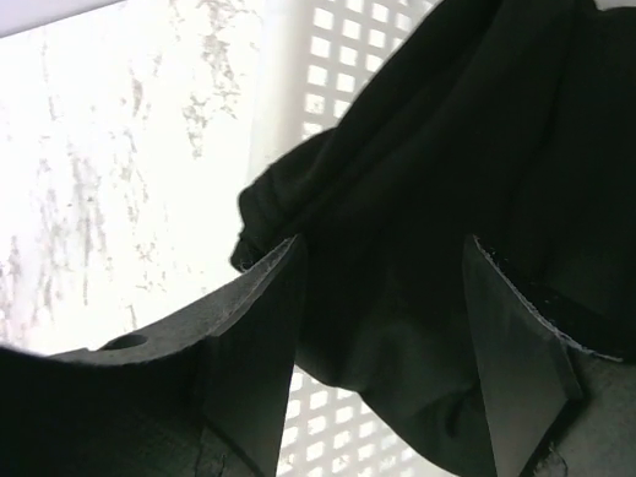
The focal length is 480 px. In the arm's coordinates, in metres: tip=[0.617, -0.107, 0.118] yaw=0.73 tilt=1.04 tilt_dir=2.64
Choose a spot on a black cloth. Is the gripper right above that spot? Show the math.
Black cloth: at (552, 126)
Spot straight below the gripper: (396, 249)
Error right in the picture ≈ 0.044 m
Error up in the picture ≈ 0.041 m
Picture right, in the arm's axes = (cos(yaw), sin(yaw)) = (cos(0.73), sin(0.73)) = (0.745, 0.667)
Picture up, in the arm's axes = (-sin(yaw), cos(yaw)) = (-0.667, 0.745)
Move = error right * picture right + error up * picture up = 0.044 * (0.745, 0.667) + 0.041 * (-0.667, 0.745) = (0.005, 0.060) m
New position = tip + move = (0.617, -0.107) + (0.005, 0.060) = (0.622, -0.047) m
Length of the move = sqrt(0.005^2 + 0.060^2) = 0.060 m
Lined up (within 0.02 m)? 0.060 >= 0.02, so no
